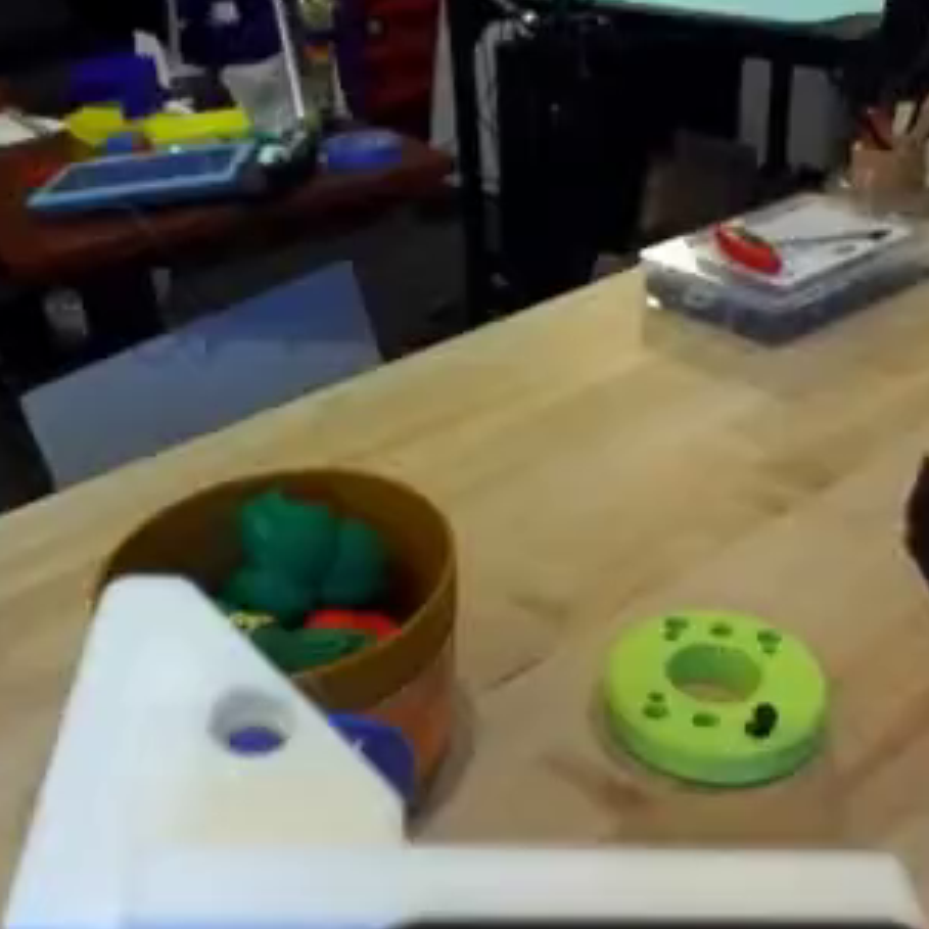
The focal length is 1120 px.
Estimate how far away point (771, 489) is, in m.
0.605
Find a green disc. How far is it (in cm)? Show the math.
Location: (718, 700)
Endpoints: (605, 697), (826, 697)
Apparent size = 826 - 605 = 221 px
True size ≈ 8.5 cm
Distance = focal length · true size / apparent size = 1120 · 8.5 / 221 = 43.1 cm
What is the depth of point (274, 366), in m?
1.683
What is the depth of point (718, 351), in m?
0.760
